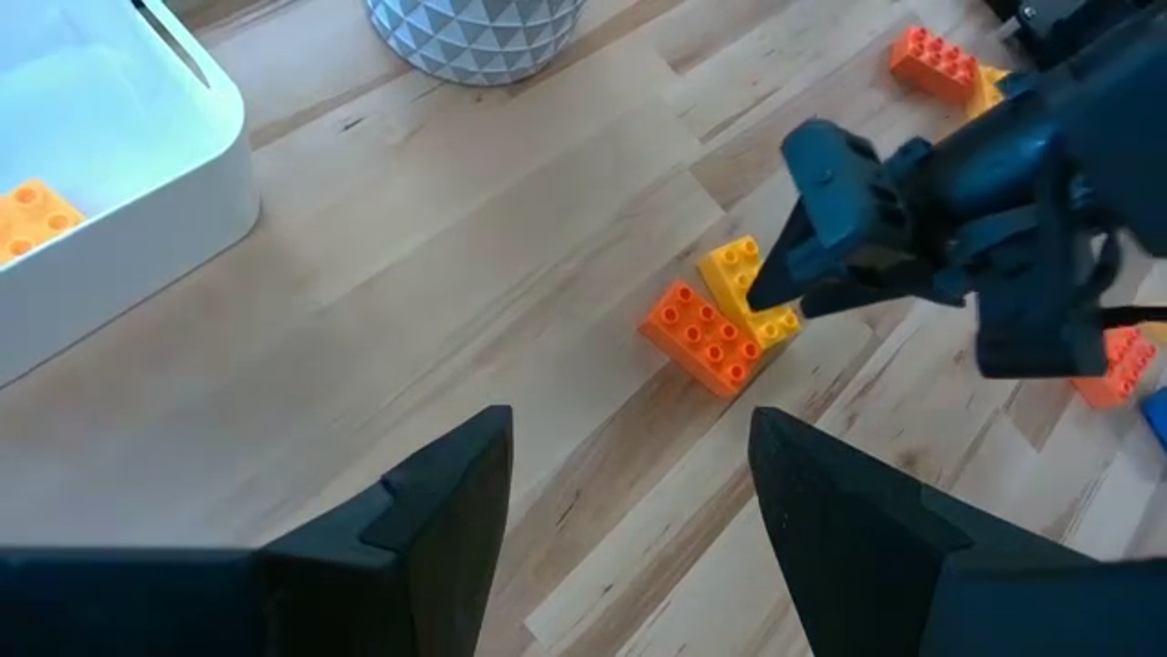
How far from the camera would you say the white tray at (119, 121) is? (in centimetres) Approximately 28.1 centimetres.
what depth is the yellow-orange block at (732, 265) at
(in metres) Approximately 0.341 metres.
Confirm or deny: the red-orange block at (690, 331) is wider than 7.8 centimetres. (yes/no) No.
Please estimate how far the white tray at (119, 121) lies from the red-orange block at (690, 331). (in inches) Approximately 11.9 inches.
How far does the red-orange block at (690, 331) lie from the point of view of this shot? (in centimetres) Approximately 32.3 centimetres.
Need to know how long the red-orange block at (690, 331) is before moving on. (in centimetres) Approximately 6.4 centimetres.
